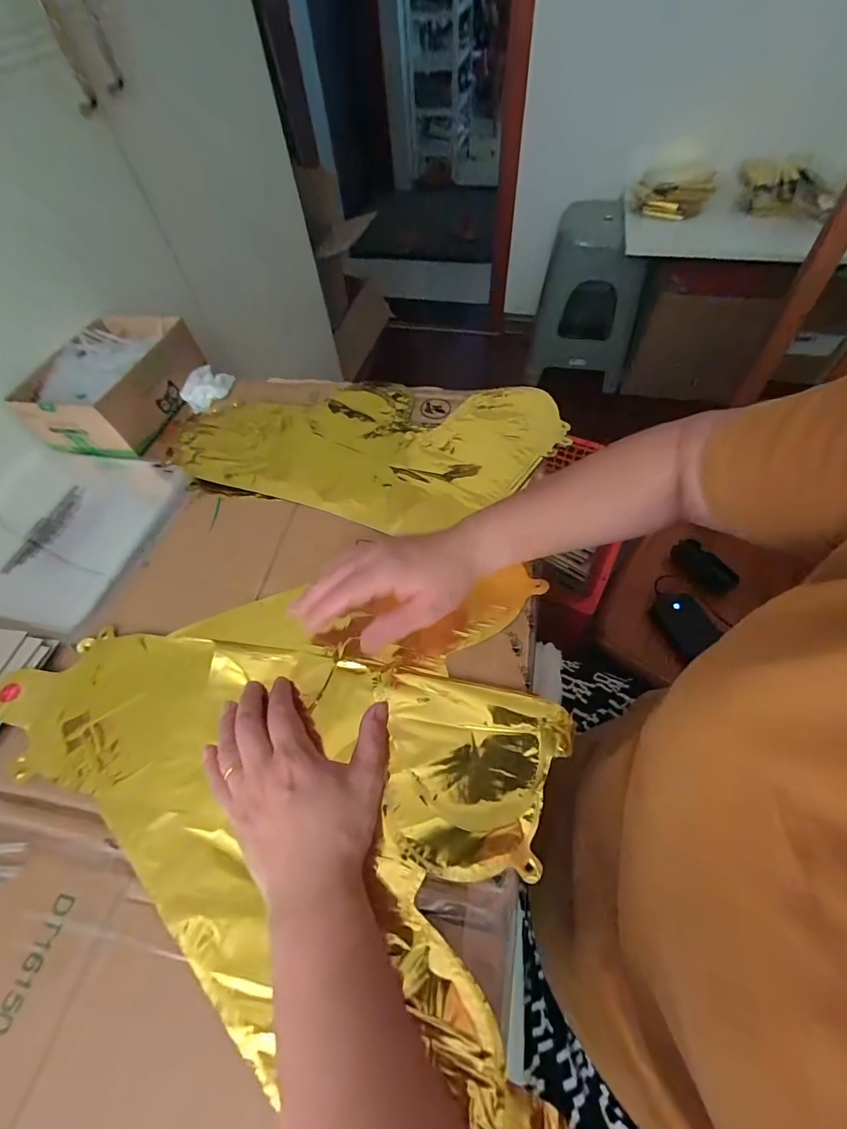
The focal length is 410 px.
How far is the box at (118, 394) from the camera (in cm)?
52.1
